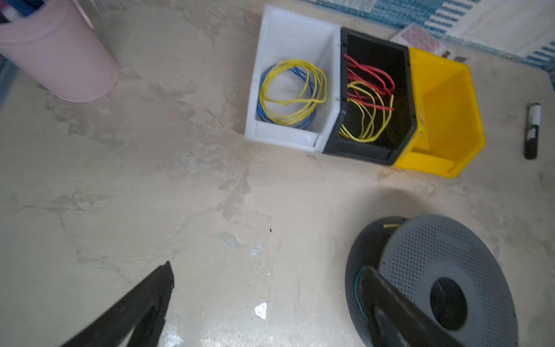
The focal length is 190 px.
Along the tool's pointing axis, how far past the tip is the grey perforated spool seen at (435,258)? About 108 mm, forward only.
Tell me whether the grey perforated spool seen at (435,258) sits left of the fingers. No
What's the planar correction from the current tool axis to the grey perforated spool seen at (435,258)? Go 218 mm right and 119 mm down.
